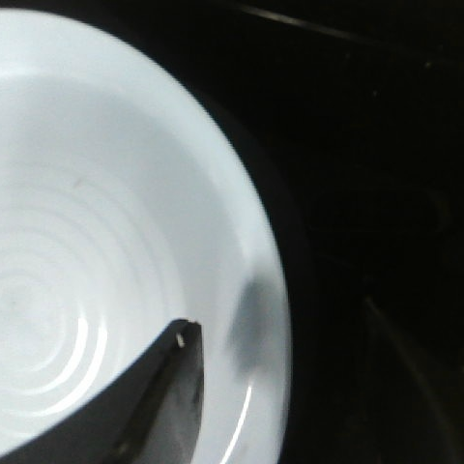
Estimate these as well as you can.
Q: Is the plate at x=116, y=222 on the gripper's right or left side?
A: Left
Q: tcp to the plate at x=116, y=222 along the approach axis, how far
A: Around 38 mm
